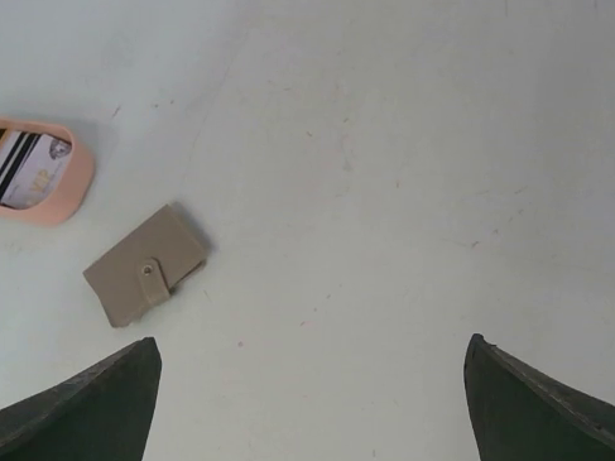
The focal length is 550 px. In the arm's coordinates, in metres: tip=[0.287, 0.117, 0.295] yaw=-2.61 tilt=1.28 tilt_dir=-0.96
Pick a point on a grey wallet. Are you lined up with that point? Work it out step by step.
Grey wallet: pixel (148, 265)
Spot straight below the gripper: (409, 450)
Gap right in the picture ≈ -0.222 m
Gap up in the picture ≈ 0.167 m
Picture right, in the arm's axes = (cos(yaw), sin(yaw)) = (cos(-2.61), sin(-2.61)) = (-0.862, -0.507)
Picture up, in the arm's axes = (-sin(yaw), cos(yaw)) = (0.507, -0.862)
Move = gap right × picture right + gap up × picture up = -0.222 × (-0.862, -0.507) + 0.167 × (0.507, -0.862) = (0.276, -0.031) m
Goal = tip + move = (0.287, 0.117) + (0.276, -0.031) = (0.563, 0.086) m
Distance to move = √(0.276² + (-0.031)²) = 0.278 m
Lined up (within 0.02 m)? 0.278 ≥ 0.02, so no
